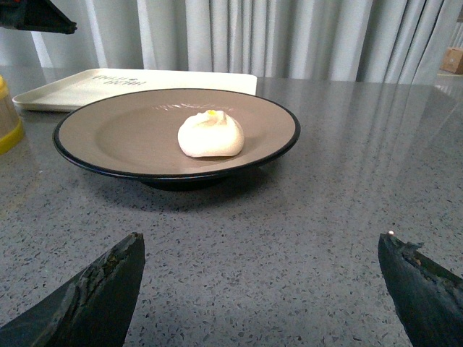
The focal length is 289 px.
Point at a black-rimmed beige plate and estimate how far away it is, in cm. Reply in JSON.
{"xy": [109, 130], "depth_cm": 29.0}
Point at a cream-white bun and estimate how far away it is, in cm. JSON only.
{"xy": [211, 134], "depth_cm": 24.5}
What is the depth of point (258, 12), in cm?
61.5
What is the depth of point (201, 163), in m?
0.257
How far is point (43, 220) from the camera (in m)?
0.221
